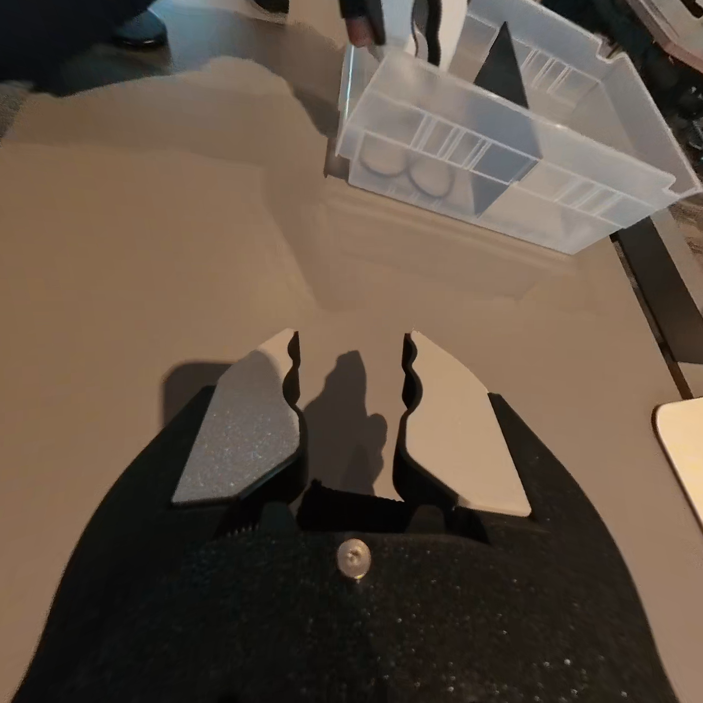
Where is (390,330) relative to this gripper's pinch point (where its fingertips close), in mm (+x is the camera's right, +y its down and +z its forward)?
(29, -8, 80)

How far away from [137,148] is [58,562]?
0.842ft

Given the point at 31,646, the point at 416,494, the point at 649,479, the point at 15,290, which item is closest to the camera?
the point at 416,494

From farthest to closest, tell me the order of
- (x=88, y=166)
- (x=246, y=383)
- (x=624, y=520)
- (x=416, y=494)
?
(x=624, y=520), (x=88, y=166), (x=246, y=383), (x=416, y=494)

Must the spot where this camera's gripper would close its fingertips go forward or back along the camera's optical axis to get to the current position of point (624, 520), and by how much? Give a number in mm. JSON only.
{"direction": "forward", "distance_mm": 80}

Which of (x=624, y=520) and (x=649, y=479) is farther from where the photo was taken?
(x=649, y=479)

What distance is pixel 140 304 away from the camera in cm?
17.7

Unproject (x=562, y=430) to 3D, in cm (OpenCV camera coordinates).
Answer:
(17.1, 6.4, 23.9)

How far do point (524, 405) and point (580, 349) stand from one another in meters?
0.102

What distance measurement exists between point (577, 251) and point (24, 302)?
1.529 ft

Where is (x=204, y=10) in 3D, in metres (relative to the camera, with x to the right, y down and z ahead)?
(-0.148, -0.343, 0.296)

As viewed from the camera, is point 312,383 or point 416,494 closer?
point 416,494

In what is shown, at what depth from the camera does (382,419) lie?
19.6 centimetres

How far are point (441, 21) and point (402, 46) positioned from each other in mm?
34

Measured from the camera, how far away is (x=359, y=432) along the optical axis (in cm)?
18.9

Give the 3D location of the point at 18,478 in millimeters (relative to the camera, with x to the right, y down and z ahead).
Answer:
(-151, 58, 134)

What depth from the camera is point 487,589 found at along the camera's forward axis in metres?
0.047

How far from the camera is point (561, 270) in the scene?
0.319m

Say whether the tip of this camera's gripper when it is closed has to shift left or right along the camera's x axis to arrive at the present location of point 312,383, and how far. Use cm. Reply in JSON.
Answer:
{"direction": "left", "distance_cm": 2.6}

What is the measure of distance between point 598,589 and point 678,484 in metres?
0.323

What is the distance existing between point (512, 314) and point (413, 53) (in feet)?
0.720

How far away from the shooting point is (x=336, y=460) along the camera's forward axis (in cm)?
17.8

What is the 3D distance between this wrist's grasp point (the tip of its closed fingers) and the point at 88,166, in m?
0.220

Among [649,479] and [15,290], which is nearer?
[15,290]

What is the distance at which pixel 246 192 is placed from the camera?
23.1cm

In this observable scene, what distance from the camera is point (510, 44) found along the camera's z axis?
288 mm

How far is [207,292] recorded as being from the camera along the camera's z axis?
0.632 ft
